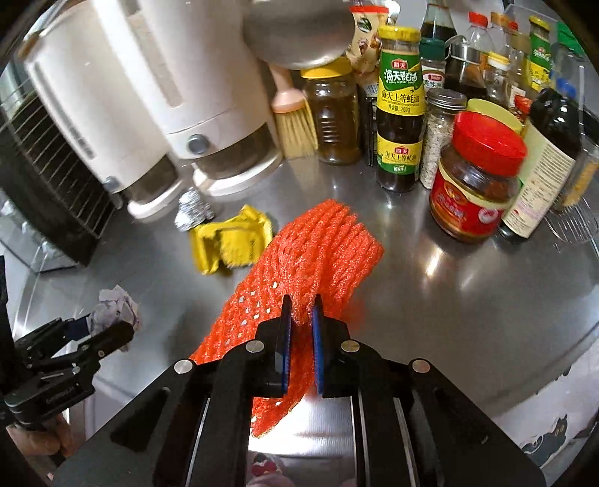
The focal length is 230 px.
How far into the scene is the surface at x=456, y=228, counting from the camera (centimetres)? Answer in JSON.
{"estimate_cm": 18.1}
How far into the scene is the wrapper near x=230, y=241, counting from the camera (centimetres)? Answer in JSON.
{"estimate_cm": 22.1}
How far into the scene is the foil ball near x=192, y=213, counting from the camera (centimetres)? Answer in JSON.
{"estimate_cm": 26.4}
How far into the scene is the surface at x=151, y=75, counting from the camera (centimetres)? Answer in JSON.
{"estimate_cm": 15.1}
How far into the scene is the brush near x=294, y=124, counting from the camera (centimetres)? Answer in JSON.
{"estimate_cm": 27.9}
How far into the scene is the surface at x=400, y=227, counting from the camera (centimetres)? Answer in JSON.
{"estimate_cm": 22.4}
